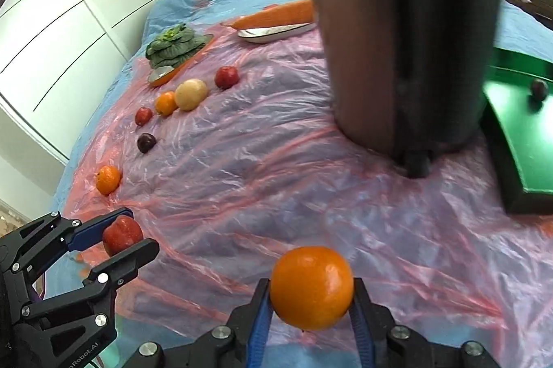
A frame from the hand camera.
Is the smooth round orange located at (311, 281) too big across to fit between gripper fingers set to 0.8 in? Write 1 for yes and 0 for no.
1
Is the smooth round orange located at (311, 281) a place that the long orange carrot located at (297, 12) reaches by moving closer to the camera or farther from the camera?
closer
Should the long orange carrot located at (297, 12) go down or up in the frame in order to reach the smooth round orange located at (311, 281)?
down
